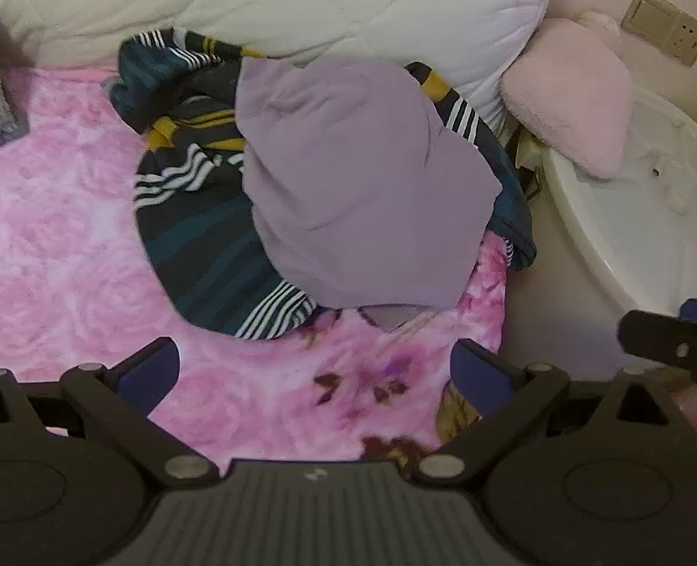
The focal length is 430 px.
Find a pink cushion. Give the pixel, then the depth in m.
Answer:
(572, 107), 0.454 m

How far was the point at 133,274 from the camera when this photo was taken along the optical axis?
40.2 centimetres

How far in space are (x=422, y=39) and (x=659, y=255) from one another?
40.9 cm

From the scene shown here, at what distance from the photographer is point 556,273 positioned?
1.786 ft

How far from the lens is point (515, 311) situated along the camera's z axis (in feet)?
2.284

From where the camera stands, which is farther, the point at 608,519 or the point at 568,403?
the point at 568,403

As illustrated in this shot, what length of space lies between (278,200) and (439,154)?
16.8 cm

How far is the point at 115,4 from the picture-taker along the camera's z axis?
16.33 inches

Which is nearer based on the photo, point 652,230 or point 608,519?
point 608,519

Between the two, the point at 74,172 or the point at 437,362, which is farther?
the point at 74,172

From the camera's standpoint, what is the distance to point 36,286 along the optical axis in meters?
0.383

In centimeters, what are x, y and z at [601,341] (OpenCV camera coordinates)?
(35.7, 9.1, 53.0)

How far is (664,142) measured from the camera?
55.5 cm

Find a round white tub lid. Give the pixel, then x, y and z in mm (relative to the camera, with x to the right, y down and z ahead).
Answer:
[677, 229], at (479, -60, 486)

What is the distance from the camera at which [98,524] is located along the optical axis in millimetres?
45

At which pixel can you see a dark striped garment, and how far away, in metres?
[205, 241], 0.387 metres

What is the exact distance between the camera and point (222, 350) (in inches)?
14.84

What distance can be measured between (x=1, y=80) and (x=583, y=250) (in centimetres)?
84.3

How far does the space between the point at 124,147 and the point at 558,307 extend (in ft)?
2.068

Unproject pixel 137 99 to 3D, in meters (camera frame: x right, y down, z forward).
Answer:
(-0.230, -0.197, 0.398)

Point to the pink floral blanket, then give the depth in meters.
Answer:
(7, 276), 0.383 meters

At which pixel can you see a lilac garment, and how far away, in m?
(357, 194), 0.371 m
